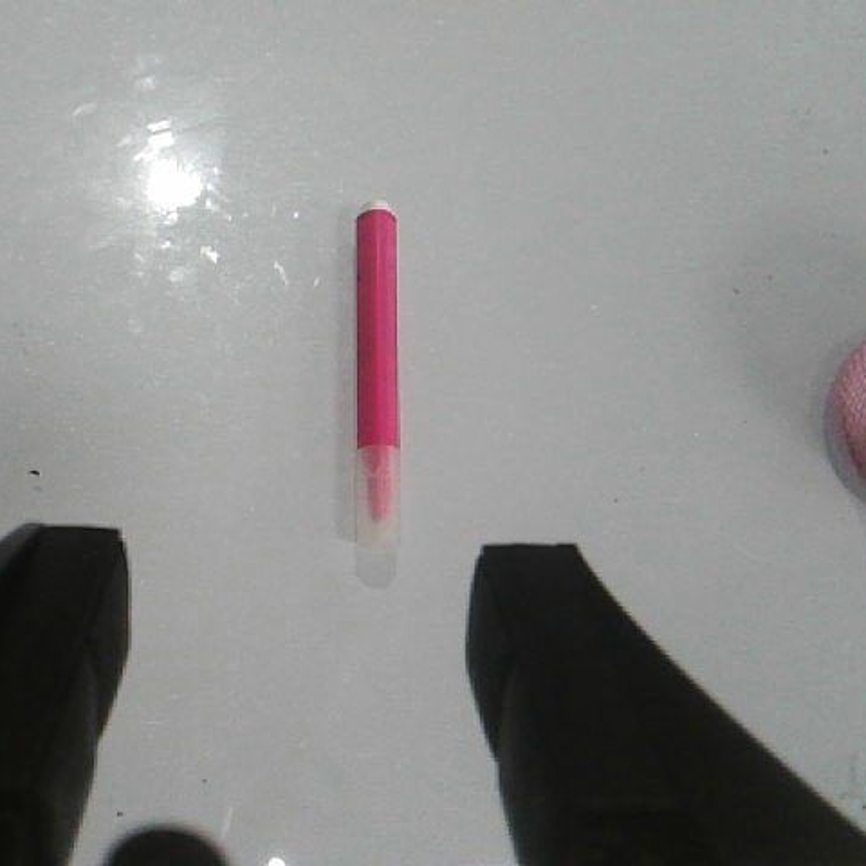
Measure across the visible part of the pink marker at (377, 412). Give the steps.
Physical size ~ 12.9 cm
Endpoints: (377, 201), (377, 545)
Size in pixels = 545 - 201 = 344 px
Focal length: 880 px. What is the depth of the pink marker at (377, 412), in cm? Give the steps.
Distance from the camera = focal length * physical size / size in pixels = 880 * 12.9 / 344 = 33.0 cm
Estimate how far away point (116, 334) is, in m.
0.326
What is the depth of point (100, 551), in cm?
10.9
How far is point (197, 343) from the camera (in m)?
0.329
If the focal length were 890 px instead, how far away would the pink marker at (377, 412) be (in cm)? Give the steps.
Distance from the camera = focal length * physical size / size in pixels = 890 * 12.9 / 344 = 33.4 cm
